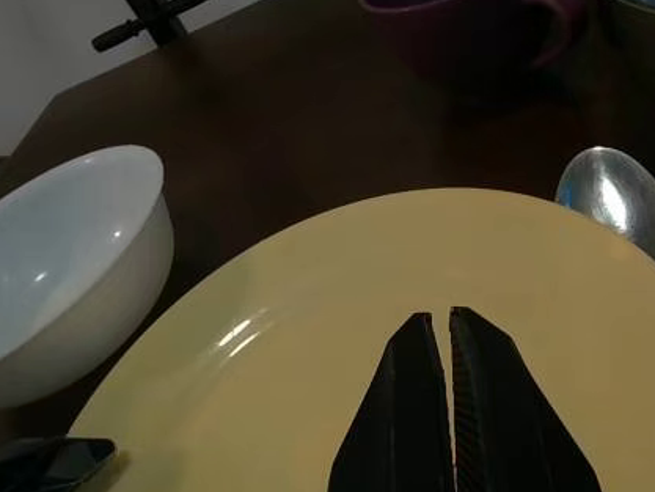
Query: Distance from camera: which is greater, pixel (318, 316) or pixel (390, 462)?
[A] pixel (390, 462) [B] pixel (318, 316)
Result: [B] pixel (318, 316)
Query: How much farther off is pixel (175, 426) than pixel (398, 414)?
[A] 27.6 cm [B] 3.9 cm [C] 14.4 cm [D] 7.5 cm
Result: [C] 14.4 cm
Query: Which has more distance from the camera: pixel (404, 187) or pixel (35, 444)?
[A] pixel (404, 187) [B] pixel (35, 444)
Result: [A] pixel (404, 187)
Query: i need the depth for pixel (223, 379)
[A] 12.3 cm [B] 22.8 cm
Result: [B] 22.8 cm
